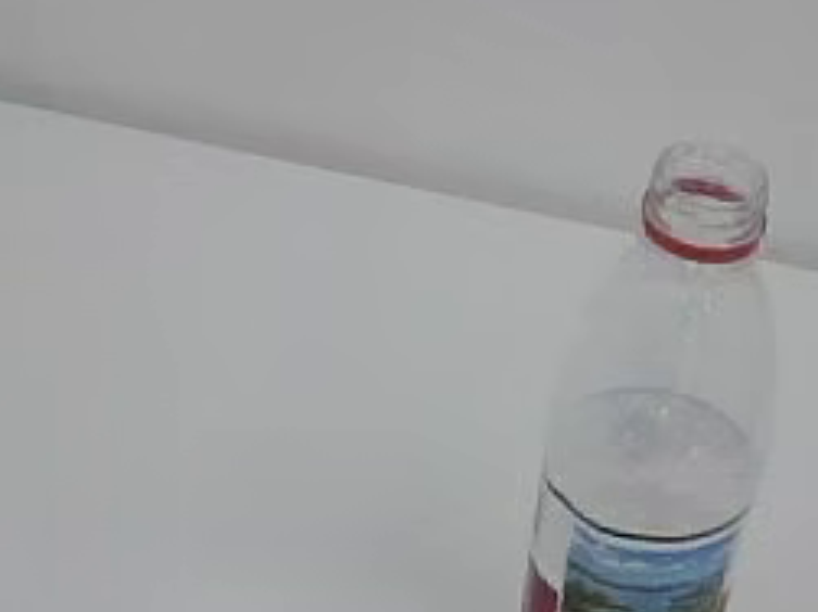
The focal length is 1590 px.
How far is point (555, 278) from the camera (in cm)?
70.6
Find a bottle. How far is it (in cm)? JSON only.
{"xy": [659, 428], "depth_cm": 41.5}
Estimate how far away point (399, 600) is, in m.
0.563
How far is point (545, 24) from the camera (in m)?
0.696
